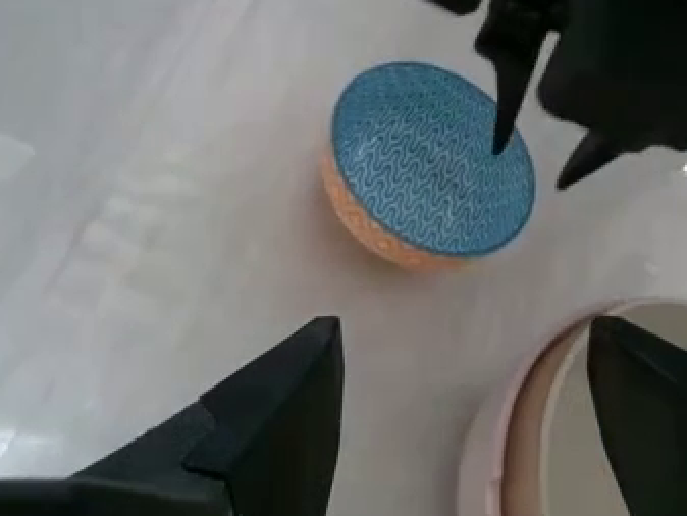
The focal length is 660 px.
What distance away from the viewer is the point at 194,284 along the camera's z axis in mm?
339

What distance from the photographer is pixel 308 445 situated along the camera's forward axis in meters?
0.085

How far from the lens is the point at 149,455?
0.066 m

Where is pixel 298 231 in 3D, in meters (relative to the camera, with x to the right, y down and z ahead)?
(-0.024, -0.015, 0.373)

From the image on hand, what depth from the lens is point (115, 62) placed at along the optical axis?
0.375m

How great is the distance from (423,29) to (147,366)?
31.0 cm

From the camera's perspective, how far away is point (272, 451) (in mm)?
71

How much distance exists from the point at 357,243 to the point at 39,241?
0.162m

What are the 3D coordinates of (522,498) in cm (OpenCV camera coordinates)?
(6.9, 9.3, 25.2)

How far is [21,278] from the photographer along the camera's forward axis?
12.32 inches

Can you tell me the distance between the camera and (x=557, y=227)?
0.447 m

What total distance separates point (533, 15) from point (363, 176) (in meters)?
0.113

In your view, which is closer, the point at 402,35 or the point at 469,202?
the point at 469,202

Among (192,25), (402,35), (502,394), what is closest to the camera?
(502,394)

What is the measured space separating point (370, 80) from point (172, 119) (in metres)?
0.112

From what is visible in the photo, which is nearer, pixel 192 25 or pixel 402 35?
pixel 192 25

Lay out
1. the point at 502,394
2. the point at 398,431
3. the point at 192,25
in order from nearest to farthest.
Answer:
1. the point at 502,394
2. the point at 398,431
3. the point at 192,25

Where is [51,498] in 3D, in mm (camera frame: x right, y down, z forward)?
(-16, 13, 38)

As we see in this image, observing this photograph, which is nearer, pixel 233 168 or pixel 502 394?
pixel 502 394

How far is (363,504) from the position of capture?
32.3 centimetres

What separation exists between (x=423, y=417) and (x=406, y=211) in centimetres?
11.1

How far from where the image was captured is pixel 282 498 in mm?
75

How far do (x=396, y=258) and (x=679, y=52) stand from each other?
0.169 meters
